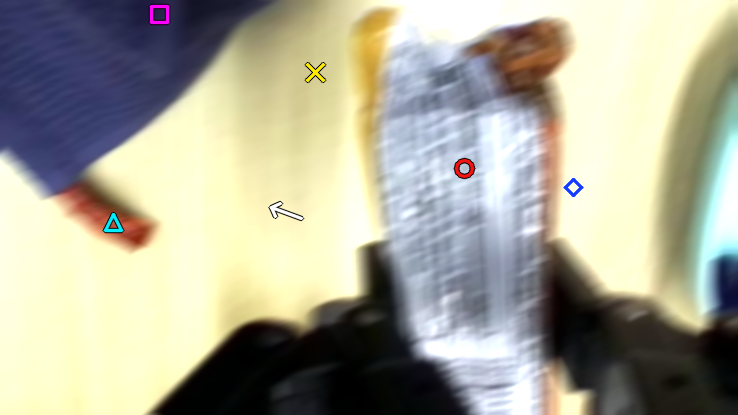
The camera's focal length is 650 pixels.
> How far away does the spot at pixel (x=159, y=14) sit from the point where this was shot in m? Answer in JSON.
{"answer_m": 0.185}
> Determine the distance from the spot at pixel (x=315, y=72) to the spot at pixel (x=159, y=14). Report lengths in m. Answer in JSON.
{"answer_m": 0.091}
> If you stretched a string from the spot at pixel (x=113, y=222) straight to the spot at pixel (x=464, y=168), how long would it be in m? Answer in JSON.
{"answer_m": 0.188}
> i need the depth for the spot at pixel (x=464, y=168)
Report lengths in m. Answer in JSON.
{"answer_m": 0.145}
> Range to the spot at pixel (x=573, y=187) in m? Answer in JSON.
{"answer_m": 0.303}
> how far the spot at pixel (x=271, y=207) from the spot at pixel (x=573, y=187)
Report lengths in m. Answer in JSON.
{"answer_m": 0.138}
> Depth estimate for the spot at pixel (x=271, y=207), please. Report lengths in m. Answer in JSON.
{"answer_m": 0.291}
